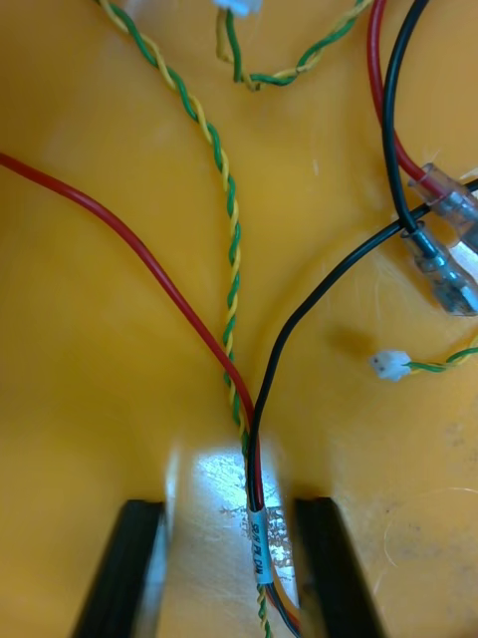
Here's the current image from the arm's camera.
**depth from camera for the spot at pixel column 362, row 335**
82 millimeters

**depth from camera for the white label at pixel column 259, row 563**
98 millimeters

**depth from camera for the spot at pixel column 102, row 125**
67 millimeters

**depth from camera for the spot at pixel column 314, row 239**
75 millimeters

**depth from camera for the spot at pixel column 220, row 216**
73 millimeters

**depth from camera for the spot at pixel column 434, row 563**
107 millimeters

